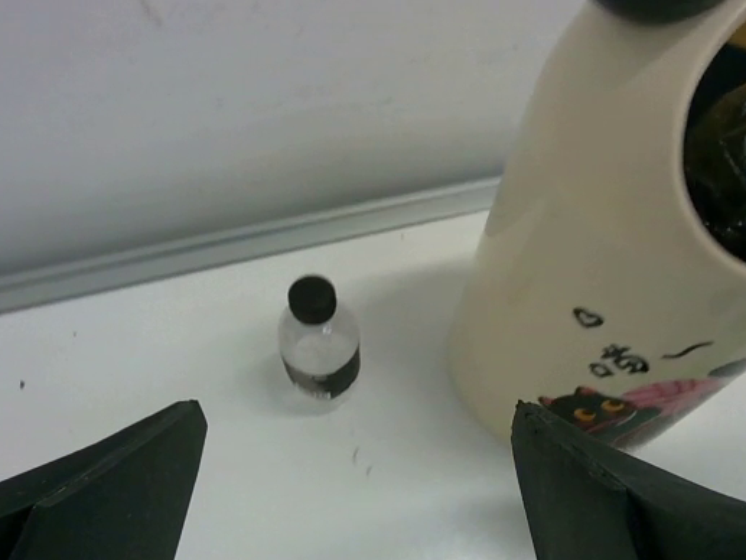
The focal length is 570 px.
Query: With the black-capped bottle at pixel (319, 332) in the right hand and the black cap at pixel (312, 296) in the left, each pinched across its width, which hand has the smaller gap between its fingers, left arm or right arm?
Result: left arm
Query: Which would leave less of the scene visible when the robot holds it up to its camera, the black cap at pixel (312, 296) or the black-capped bottle at pixel (319, 332)?
Result: the black-capped bottle
